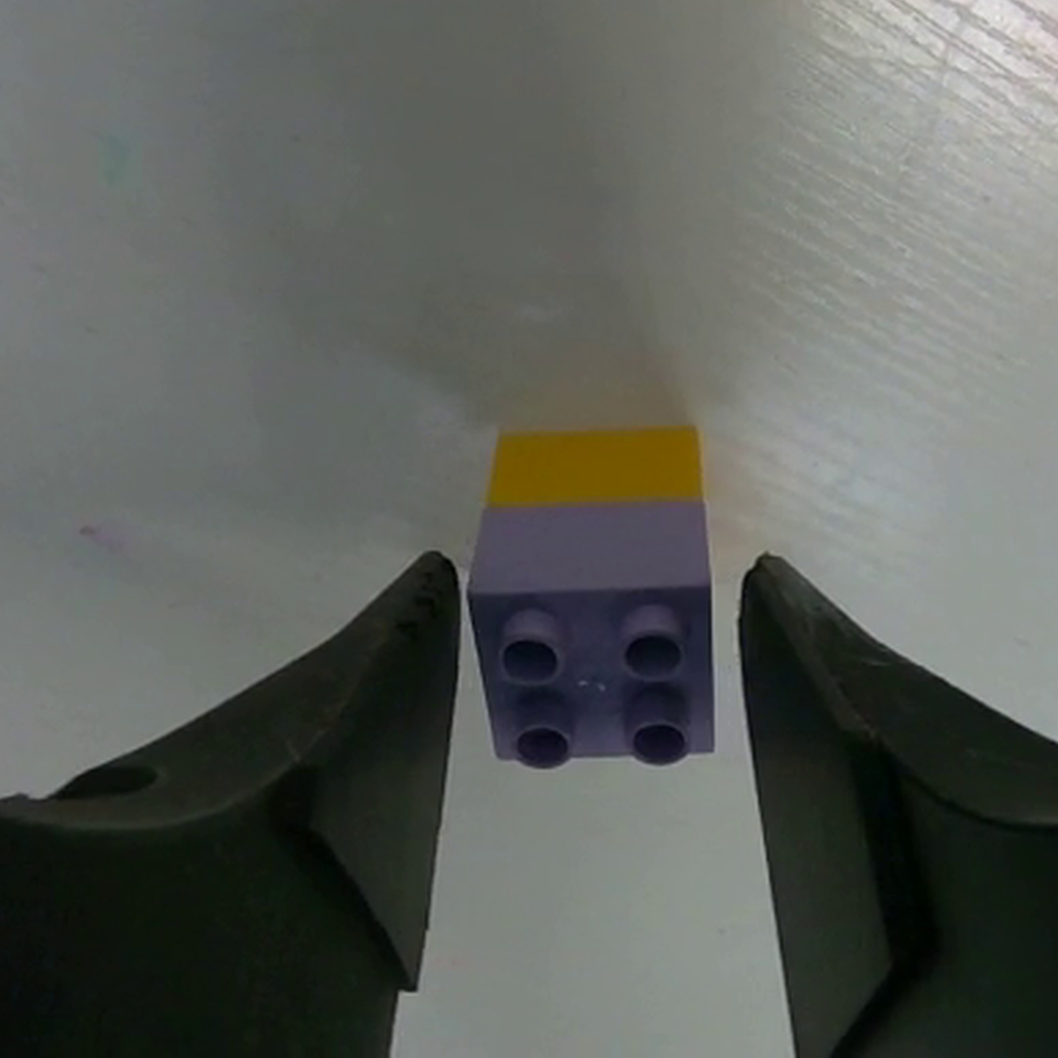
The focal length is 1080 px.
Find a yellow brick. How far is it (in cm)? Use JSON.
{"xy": [554, 464], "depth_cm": 16.1}
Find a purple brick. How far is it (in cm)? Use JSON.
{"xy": [584, 593], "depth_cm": 13.4}
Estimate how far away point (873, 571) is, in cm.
18.2
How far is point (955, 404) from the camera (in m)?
0.165
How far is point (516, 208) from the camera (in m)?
0.149
